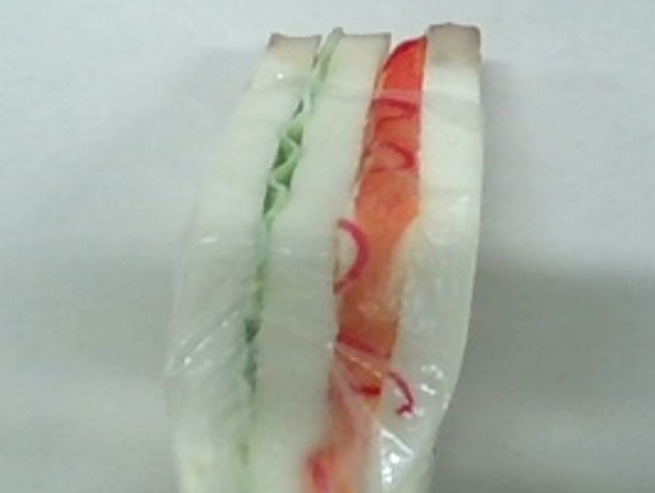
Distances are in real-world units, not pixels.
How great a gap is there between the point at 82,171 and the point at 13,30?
0.035 m

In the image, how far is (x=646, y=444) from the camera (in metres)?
0.233

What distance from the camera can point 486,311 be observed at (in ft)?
0.749

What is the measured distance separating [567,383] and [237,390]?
117mm

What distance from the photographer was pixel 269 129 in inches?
6.67

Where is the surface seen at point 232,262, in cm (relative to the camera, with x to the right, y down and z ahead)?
(-1.5, 0.2, 15.0)

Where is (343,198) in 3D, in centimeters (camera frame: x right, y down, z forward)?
(0.3, -0.8, 15.8)

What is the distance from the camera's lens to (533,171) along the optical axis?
0.224 meters

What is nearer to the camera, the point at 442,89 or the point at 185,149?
the point at 442,89

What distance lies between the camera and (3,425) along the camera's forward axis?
23.1 cm

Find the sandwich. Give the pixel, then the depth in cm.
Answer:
[326, 356], 14.2 cm

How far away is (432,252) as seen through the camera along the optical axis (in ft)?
0.510

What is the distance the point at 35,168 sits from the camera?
22.3 cm

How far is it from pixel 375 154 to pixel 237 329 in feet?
0.134

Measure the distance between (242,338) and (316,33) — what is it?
0.326 feet

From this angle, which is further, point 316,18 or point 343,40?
point 316,18

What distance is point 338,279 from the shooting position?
14.9 cm

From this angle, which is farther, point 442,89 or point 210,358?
point 442,89
